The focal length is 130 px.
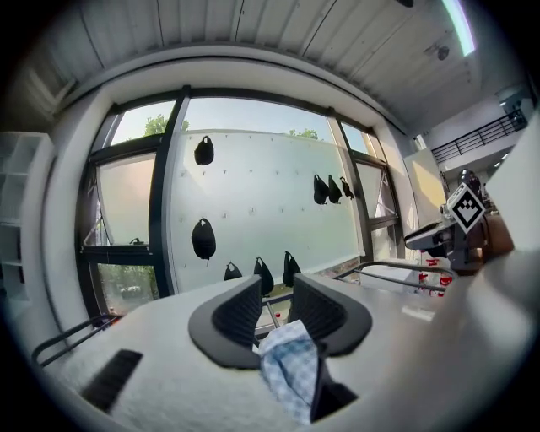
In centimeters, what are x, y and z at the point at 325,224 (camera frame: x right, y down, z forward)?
(44.1, 9.9, 106.1)

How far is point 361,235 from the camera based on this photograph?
3.706 feet

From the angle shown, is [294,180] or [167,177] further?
[294,180]

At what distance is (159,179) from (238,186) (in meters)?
0.536

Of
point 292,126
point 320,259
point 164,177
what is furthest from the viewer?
point 292,126

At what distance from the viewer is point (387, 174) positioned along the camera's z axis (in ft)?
4.941

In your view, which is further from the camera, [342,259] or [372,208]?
[372,208]

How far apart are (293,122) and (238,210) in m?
1.076

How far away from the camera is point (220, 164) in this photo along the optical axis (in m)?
0.874

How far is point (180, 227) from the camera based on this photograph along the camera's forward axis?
2.402 ft

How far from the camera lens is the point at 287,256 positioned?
90.5cm

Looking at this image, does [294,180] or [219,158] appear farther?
[294,180]

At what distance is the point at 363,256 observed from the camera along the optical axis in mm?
1099

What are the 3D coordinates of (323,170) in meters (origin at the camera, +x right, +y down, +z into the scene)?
(0.474, -0.404, 1.155)

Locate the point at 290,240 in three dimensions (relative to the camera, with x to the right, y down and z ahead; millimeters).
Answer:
(123, 206, 941)

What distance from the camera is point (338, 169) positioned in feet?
4.035

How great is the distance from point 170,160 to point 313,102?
64.78 inches

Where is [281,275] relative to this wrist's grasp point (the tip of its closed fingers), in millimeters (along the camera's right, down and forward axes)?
(43, 404, 761)

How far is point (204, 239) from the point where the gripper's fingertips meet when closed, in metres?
0.809

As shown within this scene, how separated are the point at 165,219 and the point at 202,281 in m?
0.461

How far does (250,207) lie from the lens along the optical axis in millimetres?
890

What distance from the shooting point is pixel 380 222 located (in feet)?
4.093

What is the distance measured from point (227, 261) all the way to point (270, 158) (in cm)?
85.5

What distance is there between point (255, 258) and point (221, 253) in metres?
0.229

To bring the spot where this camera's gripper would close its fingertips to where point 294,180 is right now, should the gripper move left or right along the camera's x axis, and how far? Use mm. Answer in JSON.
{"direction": "right", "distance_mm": 163}

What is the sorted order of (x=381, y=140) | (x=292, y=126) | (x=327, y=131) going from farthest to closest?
(x=381, y=140), (x=327, y=131), (x=292, y=126)

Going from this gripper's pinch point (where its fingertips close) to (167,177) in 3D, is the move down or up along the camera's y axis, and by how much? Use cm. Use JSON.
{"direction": "up", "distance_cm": 28.8}
